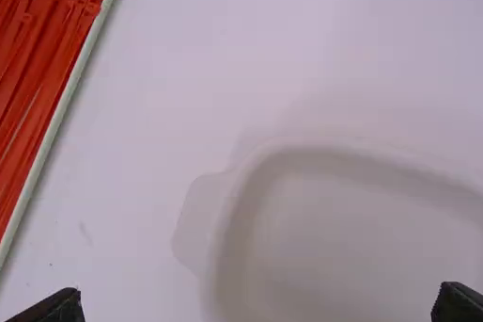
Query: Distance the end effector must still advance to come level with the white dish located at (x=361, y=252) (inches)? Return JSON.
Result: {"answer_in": 5.1}
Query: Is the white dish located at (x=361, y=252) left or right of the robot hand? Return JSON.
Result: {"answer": "right"}
